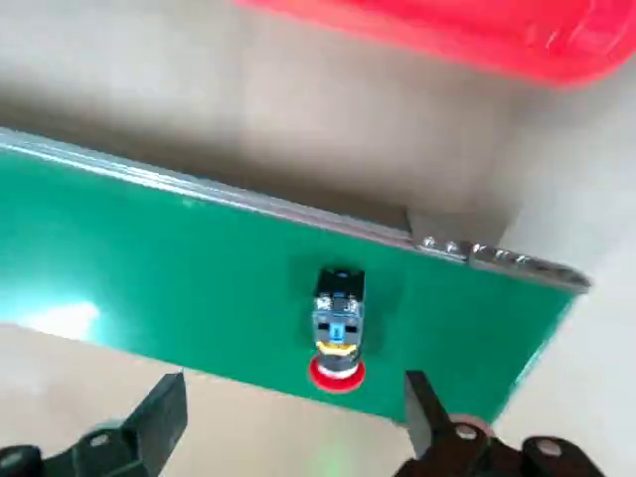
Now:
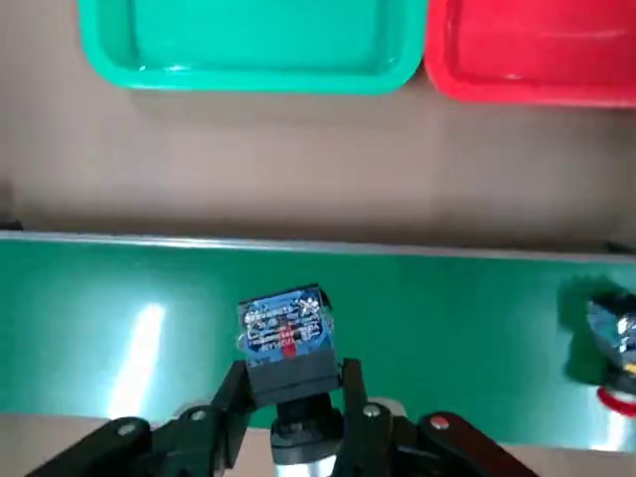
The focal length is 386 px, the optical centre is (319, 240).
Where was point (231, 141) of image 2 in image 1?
out of view
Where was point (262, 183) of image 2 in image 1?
[19, 53]
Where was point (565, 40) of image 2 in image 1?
out of view
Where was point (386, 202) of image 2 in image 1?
[163, 109]
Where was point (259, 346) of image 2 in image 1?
moved
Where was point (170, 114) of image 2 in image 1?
out of view
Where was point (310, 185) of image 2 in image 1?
[77, 69]
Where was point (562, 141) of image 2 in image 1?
[372, 78]
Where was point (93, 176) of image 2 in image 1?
out of view
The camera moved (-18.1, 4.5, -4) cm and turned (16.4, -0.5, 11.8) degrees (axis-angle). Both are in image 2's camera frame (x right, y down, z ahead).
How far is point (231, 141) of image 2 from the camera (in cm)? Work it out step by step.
Match in image 1: out of view, so can't triangulate
Depth ~ 33.7 cm
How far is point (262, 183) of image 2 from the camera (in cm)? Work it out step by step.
Match in image 1: (19, 53)
Lens distortion: small
Without the rotation = (19, 53) rotated by (-16.4, 0.5, -11.8) degrees = (26, 234)
Parallax in x = 26 - 262 = -236 px
Pixels from centre = 26 - 319 = -293 px
Depth = (focal length * move right - pixels from centre * move ahead) / parallax = (386 * (-18.1) - (-293) * (-4)) / (-236) = (-6986.6 - 1172) / (-236) = -8158.6 / (-236) = 34.6 cm
